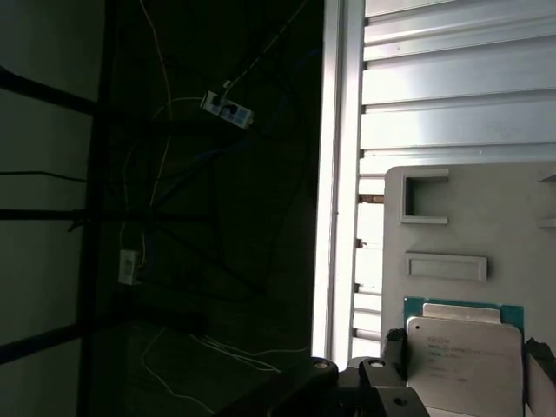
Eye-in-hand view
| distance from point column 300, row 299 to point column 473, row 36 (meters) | 0.92 |
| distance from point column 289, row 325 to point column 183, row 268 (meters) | 0.44 |
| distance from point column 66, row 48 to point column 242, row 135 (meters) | 0.76 |
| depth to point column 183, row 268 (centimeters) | 126 |
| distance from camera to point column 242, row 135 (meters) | 1.19 |
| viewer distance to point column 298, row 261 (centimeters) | 109 |
